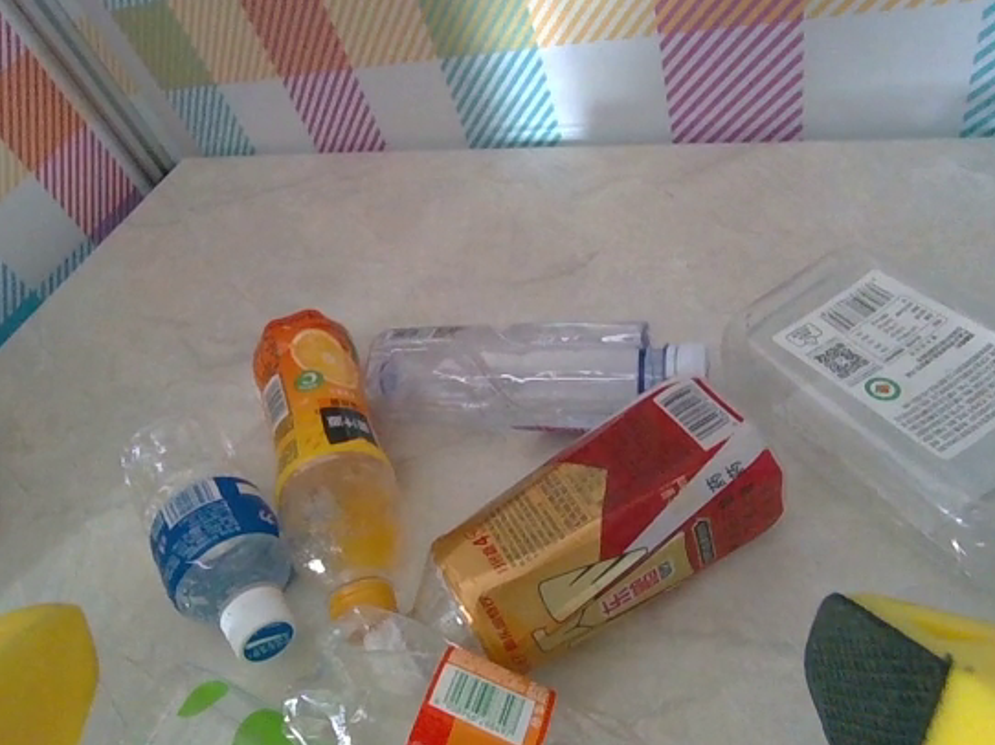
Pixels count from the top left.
How much farther forward along the gripper's axis is the blue-labelled bottle @ (221, 556) than the fingertips? Reply in plain English.
Answer: Roughly 7.9 in.
What is the depth gap between the gripper fingertips and the printed label @ (922, 364), along the approach direction only? Reply in plain English.
Answer: Around 7.6 in forward.
How big is the sideways gap from the hand to the blue-labelled bottle @ (221, 556), and which way? Reply in plain English.
Answer: From here, 4.2 in left.
